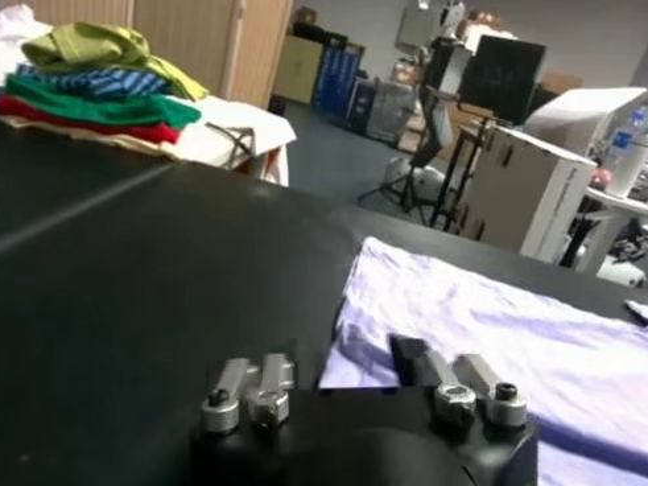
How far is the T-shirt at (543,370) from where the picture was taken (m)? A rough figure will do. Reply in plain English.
The distance between the camera and the T-shirt at (543,370) comes out to 0.3 m.
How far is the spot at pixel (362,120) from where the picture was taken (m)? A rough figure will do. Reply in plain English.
The distance between the camera and the spot at pixel (362,120) comes out to 6.6 m.
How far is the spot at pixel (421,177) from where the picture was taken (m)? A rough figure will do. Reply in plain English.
The distance between the camera and the spot at pixel (421,177) comes out to 3.7 m.
